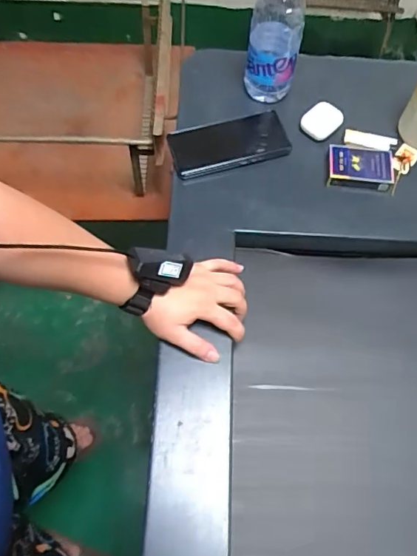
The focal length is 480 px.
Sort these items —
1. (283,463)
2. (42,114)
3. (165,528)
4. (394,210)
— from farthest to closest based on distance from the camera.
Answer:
(42,114)
(394,210)
(283,463)
(165,528)

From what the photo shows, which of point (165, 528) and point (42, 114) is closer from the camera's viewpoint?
point (165, 528)

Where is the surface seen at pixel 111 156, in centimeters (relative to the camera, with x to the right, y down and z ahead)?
(-21.4, -26.7, 108.4)

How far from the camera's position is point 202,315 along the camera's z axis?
0.554 metres

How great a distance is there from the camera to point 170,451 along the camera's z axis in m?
0.512

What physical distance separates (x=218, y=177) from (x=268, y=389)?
0.986 feet

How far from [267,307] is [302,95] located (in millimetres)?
342

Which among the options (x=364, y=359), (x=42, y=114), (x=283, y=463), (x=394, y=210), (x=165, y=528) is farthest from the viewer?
(x=42, y=114)

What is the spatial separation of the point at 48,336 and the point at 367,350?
3.581ft

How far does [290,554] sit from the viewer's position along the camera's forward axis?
51.9cm

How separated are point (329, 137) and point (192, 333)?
1.204 ft

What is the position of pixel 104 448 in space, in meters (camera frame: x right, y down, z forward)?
(-0.287, 0.473, 1.324)

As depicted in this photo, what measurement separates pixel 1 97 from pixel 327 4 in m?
0.987

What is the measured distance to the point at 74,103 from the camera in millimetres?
1184

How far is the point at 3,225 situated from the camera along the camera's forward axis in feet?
1.322

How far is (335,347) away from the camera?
0.621 metres

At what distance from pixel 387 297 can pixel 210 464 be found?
0.326 meters

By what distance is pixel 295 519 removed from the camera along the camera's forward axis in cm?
53.0

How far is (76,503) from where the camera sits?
1.254 m

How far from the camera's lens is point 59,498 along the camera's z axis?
125.6cm

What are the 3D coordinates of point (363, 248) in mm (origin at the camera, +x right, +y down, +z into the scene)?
(216, -40, 667)

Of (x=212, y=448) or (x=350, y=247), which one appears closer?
(x=212, y=448)
